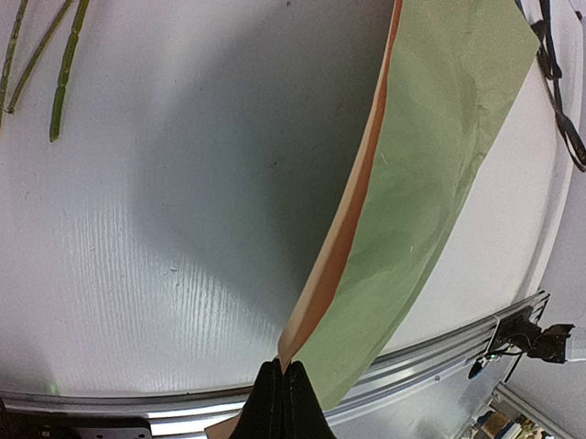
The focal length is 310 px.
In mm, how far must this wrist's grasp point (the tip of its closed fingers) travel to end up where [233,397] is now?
213

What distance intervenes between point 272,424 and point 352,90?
22.7 cm

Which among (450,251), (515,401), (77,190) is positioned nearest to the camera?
(77,190)

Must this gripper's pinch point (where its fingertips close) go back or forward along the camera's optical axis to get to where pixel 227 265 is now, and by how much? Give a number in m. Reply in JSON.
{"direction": "forward", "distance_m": 0.132}

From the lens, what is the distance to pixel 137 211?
188 mm

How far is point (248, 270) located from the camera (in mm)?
235

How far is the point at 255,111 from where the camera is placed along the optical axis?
20.2cm

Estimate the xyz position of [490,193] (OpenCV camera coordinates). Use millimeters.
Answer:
(271, -27, 351)

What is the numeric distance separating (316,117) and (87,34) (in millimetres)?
169

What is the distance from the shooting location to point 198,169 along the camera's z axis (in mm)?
198

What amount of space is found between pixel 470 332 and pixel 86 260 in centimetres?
53.3

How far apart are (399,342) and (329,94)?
0.307 m

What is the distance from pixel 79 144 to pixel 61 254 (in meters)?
0.076

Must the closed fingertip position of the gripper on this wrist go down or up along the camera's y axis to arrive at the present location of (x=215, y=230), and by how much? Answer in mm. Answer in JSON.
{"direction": "up", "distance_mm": 40}

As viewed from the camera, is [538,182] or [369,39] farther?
[538,182]

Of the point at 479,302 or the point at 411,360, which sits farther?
the point at 479,302

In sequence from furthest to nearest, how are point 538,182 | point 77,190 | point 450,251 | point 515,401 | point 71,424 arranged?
point 515,401
point 538,182
point 450,251
point 71,424
point 77,190

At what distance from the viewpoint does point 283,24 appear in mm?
190

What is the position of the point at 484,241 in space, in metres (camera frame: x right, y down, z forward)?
(0.282, 0.040, 0.378)

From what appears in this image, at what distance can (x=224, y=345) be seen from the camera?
246mm

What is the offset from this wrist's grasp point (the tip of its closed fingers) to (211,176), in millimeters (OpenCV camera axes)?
(-50, -76, 109)

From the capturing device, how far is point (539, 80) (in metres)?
0.354

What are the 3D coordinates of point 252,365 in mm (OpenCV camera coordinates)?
(-30, 140, 264)

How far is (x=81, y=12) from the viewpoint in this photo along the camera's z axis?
0.135 meters

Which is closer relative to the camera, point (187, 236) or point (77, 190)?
point (77, 190)

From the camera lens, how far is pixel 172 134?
185mm

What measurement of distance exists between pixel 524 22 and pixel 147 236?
472 millimetres
